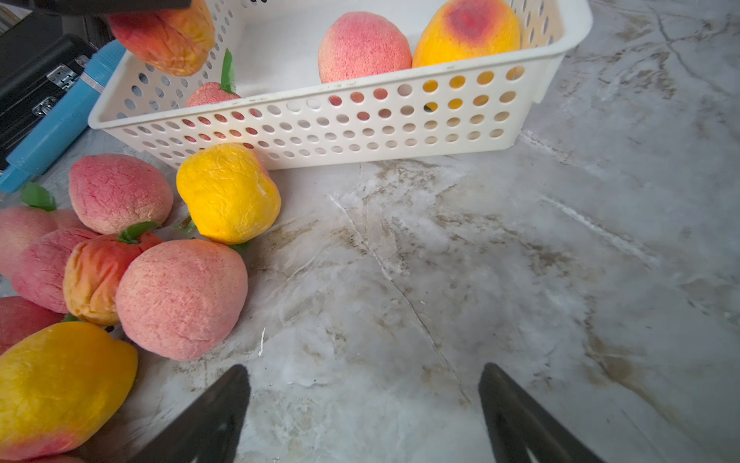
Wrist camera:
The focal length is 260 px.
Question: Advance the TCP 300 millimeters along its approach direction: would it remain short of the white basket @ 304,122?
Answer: no

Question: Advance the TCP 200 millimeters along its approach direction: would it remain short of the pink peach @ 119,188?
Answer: no

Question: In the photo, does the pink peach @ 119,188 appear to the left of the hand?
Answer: yes

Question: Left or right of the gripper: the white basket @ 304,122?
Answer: Pretty sure it's left.

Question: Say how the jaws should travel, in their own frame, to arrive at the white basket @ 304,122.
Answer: Shift 43 millimeters to the left, 69 millimeters up and 128 millimeters forward.

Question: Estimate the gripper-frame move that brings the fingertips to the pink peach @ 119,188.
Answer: The hand-frame displacement from the fingertips to the pink peach @ 119,188 is 202 millimeters to the left, 21 millimeters up and 139 millimeters forward.

